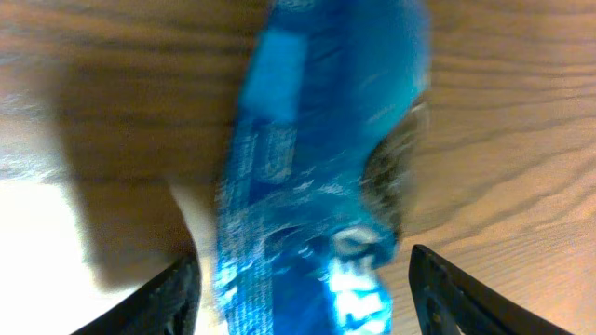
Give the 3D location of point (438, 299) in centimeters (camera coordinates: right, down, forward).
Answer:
(3.5, 3.3, 7.4)

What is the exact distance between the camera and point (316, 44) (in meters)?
0.08

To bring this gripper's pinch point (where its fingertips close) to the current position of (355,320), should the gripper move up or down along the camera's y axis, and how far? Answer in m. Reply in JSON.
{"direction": "down", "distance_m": 0.018}

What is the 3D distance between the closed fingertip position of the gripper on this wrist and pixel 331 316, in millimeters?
20

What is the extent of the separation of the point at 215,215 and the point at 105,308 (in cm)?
4.3

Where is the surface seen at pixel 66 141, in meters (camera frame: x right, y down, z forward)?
(-0.056, -0.006, 0.074)

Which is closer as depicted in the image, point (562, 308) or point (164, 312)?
point (164, 312)

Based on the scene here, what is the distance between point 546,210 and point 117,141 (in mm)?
221

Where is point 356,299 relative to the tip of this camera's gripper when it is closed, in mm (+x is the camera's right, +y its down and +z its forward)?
(21, 10, 7)

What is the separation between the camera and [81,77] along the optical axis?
71 mm

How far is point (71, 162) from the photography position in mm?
75

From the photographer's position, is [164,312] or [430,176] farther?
[430,176]

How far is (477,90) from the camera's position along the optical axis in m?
0.12

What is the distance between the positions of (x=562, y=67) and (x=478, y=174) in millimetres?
65

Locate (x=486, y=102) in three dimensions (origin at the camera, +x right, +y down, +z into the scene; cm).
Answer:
(8.2, -2.7, 12.9)

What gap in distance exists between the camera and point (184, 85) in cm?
8.0

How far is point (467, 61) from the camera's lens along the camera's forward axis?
0.12 metres

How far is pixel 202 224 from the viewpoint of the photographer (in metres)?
0.10

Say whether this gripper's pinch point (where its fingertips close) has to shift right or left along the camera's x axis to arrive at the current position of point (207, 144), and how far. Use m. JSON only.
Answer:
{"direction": "left", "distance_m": 0.025}

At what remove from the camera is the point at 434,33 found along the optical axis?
0.352 feet

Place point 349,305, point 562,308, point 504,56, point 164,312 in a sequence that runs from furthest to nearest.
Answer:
point 562,308, point 504,56, point 349,305, point 164,312

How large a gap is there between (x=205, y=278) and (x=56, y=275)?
0.04m

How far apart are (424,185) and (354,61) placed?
69 mm

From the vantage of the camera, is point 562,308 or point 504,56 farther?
point 562,308

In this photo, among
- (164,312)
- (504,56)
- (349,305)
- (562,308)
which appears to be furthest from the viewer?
(562,308)

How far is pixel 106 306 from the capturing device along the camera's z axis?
90mm
